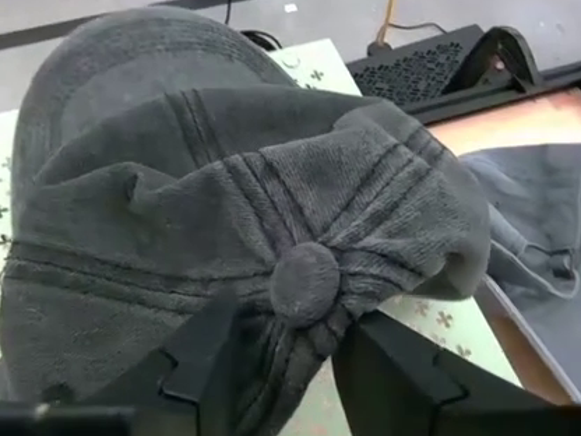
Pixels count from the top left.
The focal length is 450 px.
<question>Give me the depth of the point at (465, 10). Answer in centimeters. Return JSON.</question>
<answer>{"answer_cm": 187.1}</answer>
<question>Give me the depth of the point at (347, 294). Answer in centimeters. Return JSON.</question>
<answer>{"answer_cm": 9.3}</answer>
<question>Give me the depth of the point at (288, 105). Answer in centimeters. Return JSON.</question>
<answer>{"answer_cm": 13.1}</answer>
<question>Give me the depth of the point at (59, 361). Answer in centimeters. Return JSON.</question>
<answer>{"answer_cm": 10.7}</answer>
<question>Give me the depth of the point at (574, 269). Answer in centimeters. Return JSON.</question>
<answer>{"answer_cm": 38.0}</answer>
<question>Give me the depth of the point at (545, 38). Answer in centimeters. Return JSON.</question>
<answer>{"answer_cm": 186.1}</answer>
